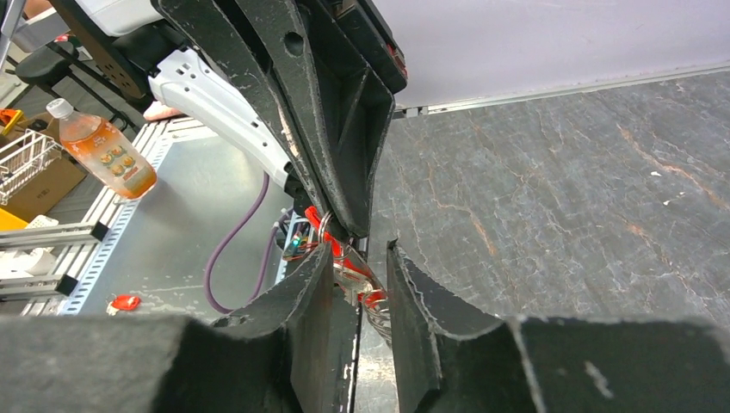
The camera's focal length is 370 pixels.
Tell me the width of the orange bottle at [95, 142] in the real world. (Unit: cm) Number only.
8.3
What's the depth to the orange bottle at [95, 142], in cm? Number only.
61.5
How far is the red tag at [125, 303] from where the picture was taken, in cm? Number only.
56.6
